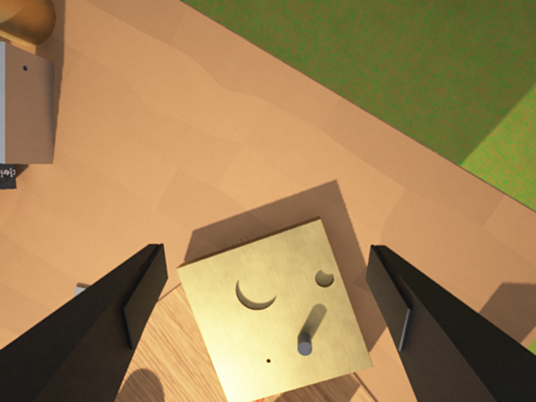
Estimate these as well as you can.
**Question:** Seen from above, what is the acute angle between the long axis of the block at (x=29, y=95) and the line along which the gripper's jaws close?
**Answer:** 85 deg.

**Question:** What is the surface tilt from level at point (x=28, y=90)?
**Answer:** 90 deg.

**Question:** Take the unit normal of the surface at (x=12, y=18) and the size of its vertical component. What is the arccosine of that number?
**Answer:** 90 deg.

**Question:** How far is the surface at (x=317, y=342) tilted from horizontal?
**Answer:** 0 deg.

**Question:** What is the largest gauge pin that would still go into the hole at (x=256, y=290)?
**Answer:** 4 centimetres.

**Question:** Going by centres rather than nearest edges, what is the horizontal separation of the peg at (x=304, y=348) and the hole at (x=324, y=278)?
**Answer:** 7 centimetres.

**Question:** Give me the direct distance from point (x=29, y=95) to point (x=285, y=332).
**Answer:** 36 centimetres.

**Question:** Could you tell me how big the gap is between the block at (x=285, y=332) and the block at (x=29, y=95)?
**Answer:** 19 centimetres.

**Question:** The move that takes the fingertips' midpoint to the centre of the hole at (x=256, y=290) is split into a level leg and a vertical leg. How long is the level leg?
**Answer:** 9 centimetres.

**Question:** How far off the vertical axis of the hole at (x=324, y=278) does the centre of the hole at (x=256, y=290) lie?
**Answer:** 7 centimetres.

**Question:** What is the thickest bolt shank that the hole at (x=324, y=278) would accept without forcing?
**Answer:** 2 centimetres.

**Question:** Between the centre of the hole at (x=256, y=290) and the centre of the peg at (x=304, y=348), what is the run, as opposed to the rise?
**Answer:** 7 centimetres.

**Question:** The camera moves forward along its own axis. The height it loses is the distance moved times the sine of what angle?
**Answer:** 82 deg.

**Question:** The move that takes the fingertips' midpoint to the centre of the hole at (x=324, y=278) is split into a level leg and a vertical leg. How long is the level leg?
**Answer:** 9 centimetres.

